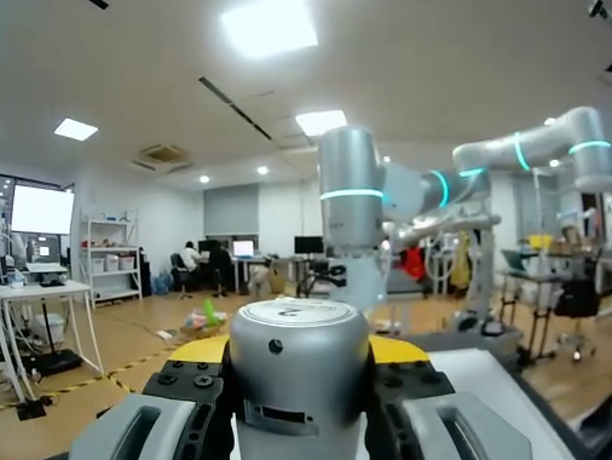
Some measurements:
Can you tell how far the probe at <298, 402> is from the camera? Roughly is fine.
7 centimeters
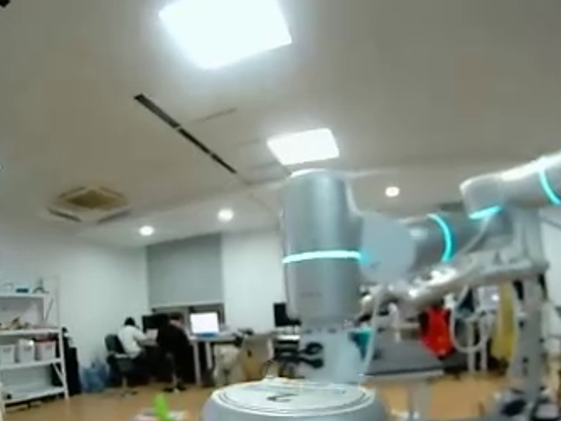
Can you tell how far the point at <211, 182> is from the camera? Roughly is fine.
416 centimeters
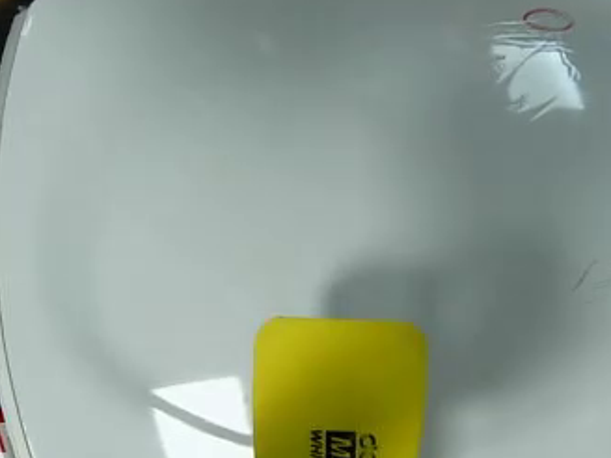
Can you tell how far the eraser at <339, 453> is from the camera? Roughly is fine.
9 centimeters
